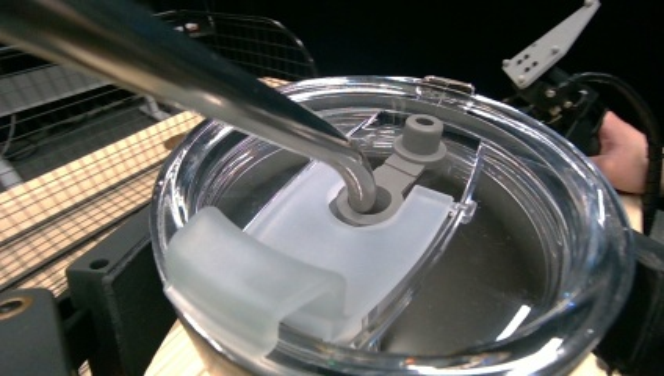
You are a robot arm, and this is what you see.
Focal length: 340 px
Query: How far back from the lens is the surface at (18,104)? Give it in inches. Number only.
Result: 64.3
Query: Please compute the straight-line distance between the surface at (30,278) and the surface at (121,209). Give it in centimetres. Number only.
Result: 9.6
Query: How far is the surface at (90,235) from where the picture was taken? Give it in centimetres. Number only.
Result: 33.3
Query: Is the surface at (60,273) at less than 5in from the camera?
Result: no
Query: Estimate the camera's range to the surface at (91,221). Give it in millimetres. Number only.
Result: 348
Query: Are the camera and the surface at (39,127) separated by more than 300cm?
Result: no
